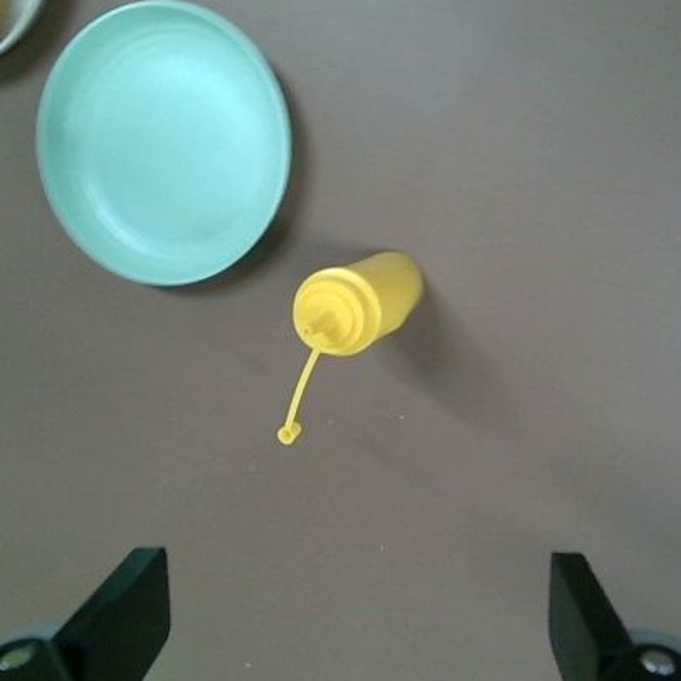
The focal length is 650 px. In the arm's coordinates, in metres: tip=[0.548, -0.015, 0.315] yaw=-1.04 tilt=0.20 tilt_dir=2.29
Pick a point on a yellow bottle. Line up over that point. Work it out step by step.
Yellow bottle: at (353, 305)
Going straight down, the gripper lands at: (472, 346)
Error right in the picture ≈ -0.046 m
Error up in the picture ≈ 0.047 m
Picture right, in the arm's axes = (cos(yaw), sin(yaw)) = (cos(-1.04), sin(-1.04)) = (0.506, -0.862)
Picture up, in the arm's axes = (-sin(yaw), cos(yaw)) = (0.862, 0.506)
Move = error right * picture right + error up * picture up = -0.046 * (0.506, -0.862) + 0.047 * (0.862, 0.506) = (0.017, 0.063) m
New position = tip + move = (0.548, -0.015) + (0.017, 0.063) = (0.565, 0.048) m
Length of the move = sqrt(0.017^2 + 0.063^2) = 0.065 m
Already lined up (within 0.02 m)? 0.065 >= 0.02, so no
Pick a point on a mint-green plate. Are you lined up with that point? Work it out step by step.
Mint-green plate: at (162, 116)
Going straight down, the gripper lands at: (472, 346)
Error right in the picture ≈ -0.230 m
Error up in the picture ≈ 0.169 m
Picture right, in the arm's axes = (cos(yaw), sin(yaw)) = (cos(-1.04), sin(-1.04)) = (0.506, -0.862)
Picture up, in the arm's axes = (-sin(yaw), cos(yaw)) = (0.862, 0.506)
Move = error right * picture right + error up * picture up = -0.230 * (0.506, -0.862) + 0.169 * (0.862, 0.506) = (0.029, 0.284) m
New position = tip + move = (0.548, -0.015) + (0.029, 0.284) = (0.577, 0.269) m
Length of the move = sqrt(0.029^2 + 0.284^2) = 0.285 m
Lined up (within 0.02 m)? 0.285 >= 0.02, so no
